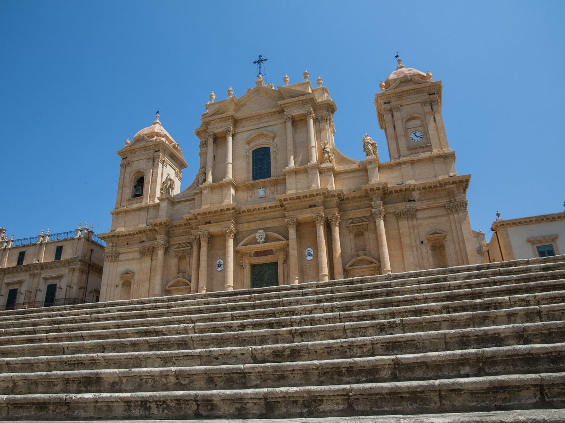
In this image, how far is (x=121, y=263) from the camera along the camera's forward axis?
26.5m

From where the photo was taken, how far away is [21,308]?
1279 inches

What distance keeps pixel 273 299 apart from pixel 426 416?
604cm

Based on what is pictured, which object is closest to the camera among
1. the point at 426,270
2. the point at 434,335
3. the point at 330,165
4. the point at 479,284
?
the point at 434,335

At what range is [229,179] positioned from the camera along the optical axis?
25.1 m

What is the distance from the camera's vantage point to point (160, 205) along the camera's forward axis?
1049 inches

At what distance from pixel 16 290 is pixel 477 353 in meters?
37.3

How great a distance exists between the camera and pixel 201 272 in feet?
77.1

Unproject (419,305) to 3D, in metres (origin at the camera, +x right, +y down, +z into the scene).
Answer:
(2.75, 1.90, 8.58)

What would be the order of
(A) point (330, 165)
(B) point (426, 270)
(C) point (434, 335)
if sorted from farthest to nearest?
(A) point (330, 165)
(B) point (426, 270)
(C) point (434, 335)

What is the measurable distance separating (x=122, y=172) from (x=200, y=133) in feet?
22.0

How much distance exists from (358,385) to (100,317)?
8401 millimetres

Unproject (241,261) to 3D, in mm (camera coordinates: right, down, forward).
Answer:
(-2328, 2797, 23835)

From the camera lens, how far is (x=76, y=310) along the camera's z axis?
45.5ft

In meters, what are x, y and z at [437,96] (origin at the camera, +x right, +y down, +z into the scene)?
(9.17, -6.86, 25.30)

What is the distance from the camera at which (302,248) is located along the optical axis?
902 inches

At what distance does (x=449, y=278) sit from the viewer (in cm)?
1078

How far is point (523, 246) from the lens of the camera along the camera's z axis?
2837 cm

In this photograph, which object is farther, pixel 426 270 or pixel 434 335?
pixel 426 270

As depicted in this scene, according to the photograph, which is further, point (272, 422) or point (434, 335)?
point (434, 335)

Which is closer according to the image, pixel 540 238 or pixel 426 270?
pixel 426 270

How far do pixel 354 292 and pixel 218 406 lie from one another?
16.5ft

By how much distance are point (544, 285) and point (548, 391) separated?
12.0 feet
